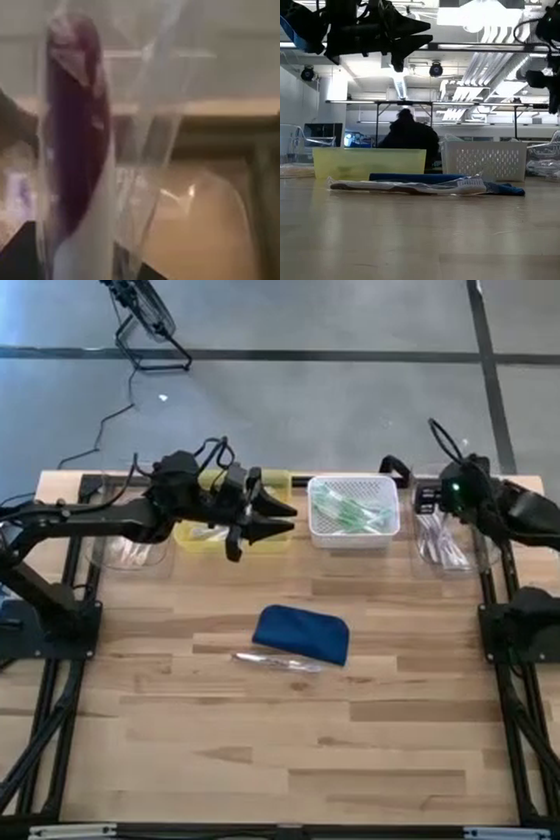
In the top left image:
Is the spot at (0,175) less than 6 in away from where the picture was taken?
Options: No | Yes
No
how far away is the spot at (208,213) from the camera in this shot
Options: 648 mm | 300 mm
300 mm
